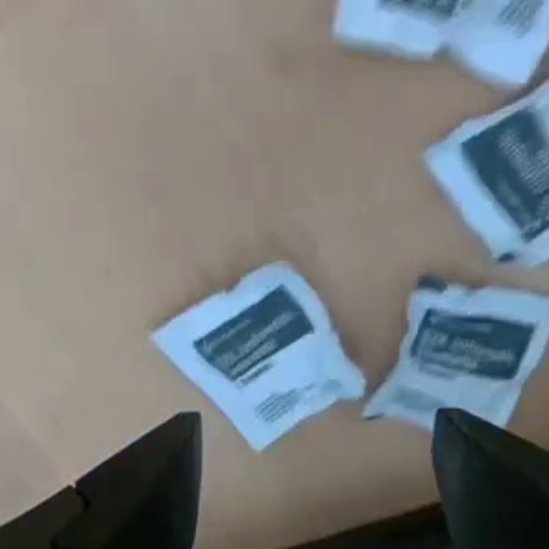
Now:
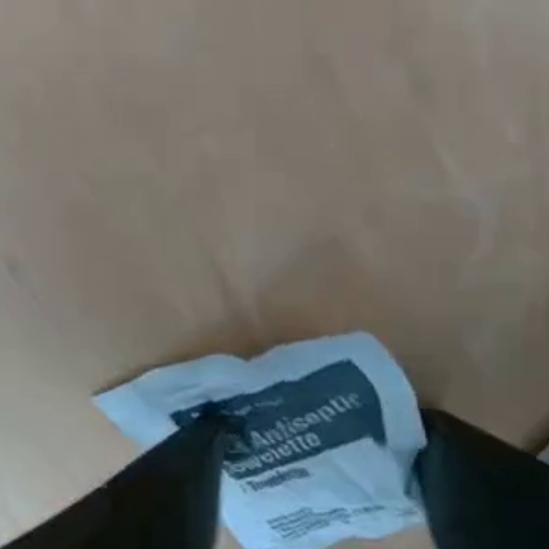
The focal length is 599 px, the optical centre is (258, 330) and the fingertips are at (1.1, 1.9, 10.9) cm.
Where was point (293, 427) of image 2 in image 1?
[259, 338]
